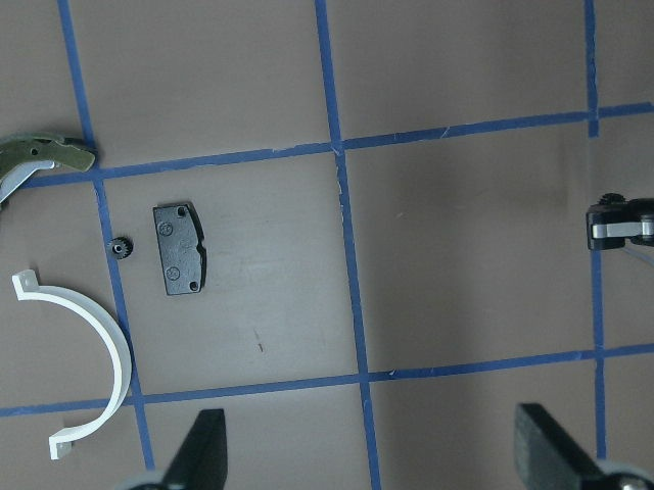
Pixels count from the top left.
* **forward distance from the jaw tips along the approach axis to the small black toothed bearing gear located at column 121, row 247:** 31.0 centimetres
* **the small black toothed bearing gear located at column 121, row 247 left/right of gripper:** Left
